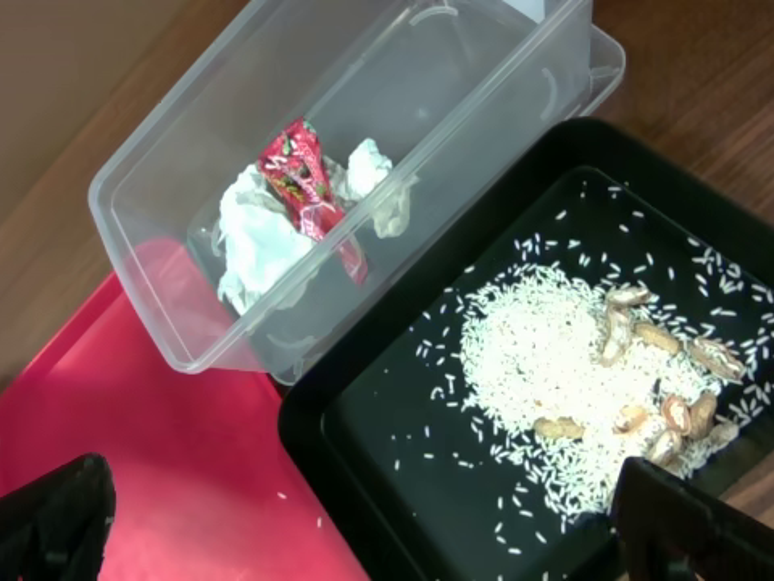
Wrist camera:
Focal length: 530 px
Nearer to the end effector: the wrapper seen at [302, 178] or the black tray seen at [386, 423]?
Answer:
The black tray
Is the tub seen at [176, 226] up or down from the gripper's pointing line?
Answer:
Down
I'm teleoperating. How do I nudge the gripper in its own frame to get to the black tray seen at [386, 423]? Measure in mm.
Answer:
Right: 13 mm; down: 147 mm; forward: 198 mm
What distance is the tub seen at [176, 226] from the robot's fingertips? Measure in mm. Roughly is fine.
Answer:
376 mm
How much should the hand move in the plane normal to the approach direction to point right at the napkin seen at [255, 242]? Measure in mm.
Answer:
Left: 75 mm; down: 48 mm
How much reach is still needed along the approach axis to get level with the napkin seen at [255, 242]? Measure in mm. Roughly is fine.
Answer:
265 mm
